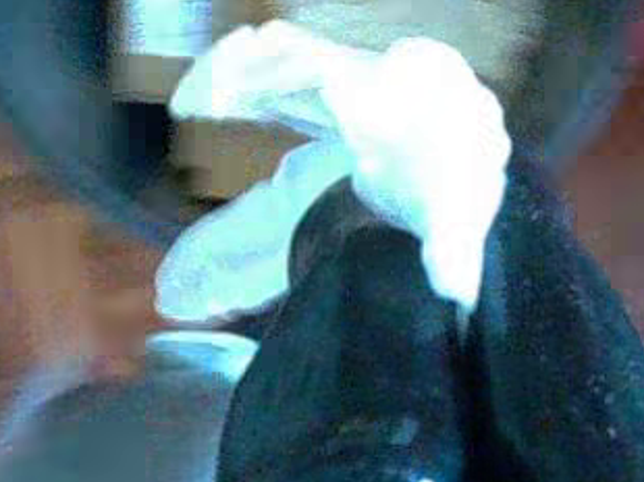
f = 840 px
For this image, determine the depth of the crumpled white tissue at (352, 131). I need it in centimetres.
7.1 centimetres
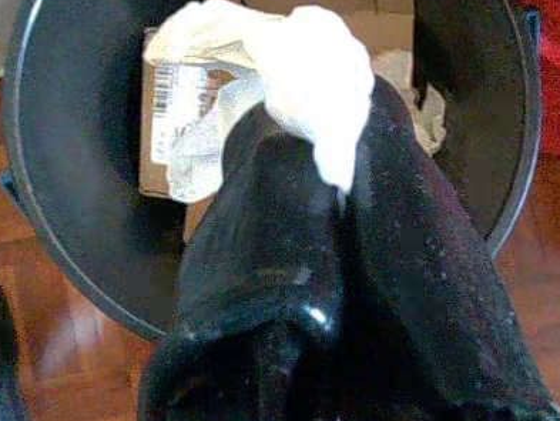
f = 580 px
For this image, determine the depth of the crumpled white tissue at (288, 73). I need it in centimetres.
6.7 centimetres
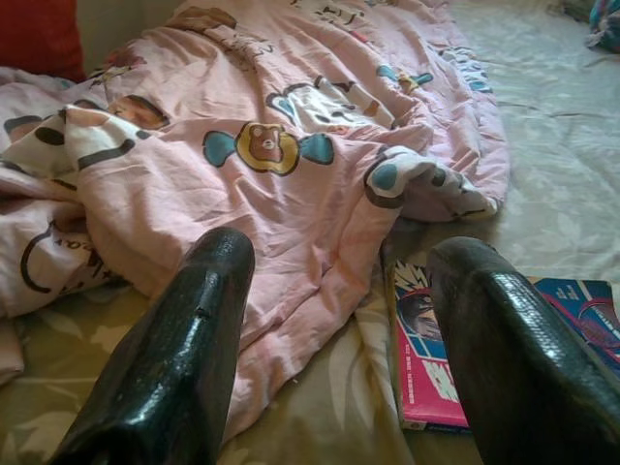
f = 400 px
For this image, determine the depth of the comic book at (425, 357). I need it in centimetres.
32.8 centimetres
